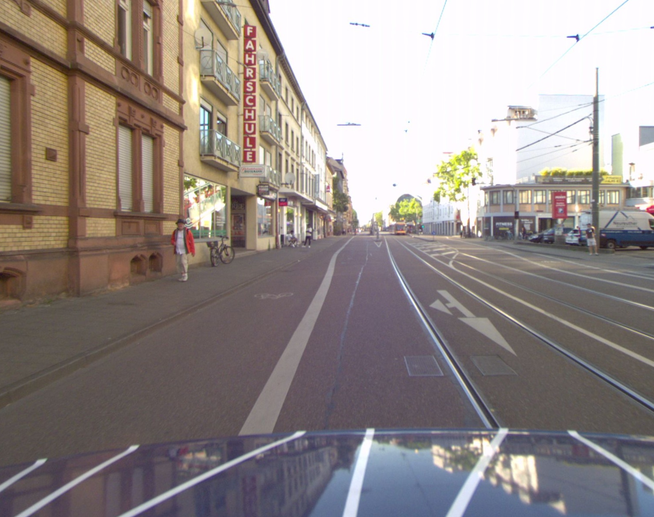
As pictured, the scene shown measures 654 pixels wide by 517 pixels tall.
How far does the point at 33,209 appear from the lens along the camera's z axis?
25.2ft

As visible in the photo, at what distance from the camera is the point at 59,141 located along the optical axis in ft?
26.8

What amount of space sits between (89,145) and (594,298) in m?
11.7

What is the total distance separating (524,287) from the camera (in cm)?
1033

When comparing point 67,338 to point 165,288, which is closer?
point 67,338

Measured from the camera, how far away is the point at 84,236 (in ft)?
28.6

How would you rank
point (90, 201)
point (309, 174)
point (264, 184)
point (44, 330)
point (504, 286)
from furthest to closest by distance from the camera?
point (309, 174) → point (264, 184) → point (504, 286) → point (90, 201) → point (44, 330)

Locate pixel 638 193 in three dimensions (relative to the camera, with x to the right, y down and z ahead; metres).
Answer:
(37.46, -7.69, 42.70)

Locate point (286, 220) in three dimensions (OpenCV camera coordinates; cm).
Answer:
(-283, -292, 2983)

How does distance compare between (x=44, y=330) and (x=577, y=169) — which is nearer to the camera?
(x=44, y=330)

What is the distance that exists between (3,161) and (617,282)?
586 inches

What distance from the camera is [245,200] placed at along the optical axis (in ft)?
72.5

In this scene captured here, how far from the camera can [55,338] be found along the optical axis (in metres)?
6.29

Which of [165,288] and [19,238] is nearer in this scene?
[19,238]

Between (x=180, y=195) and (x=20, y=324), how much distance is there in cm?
677

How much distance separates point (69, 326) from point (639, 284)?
1340 cm

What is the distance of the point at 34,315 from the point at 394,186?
32251 mm

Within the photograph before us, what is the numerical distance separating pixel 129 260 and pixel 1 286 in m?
2.91

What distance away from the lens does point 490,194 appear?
45485mm

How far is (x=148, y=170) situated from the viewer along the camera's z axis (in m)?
11.4

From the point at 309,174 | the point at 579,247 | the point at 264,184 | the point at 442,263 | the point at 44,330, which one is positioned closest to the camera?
the point at 44,330

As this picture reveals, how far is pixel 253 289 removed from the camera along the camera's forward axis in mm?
11804

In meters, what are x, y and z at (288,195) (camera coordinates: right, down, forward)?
(-2.67, -4.72, 29.57)
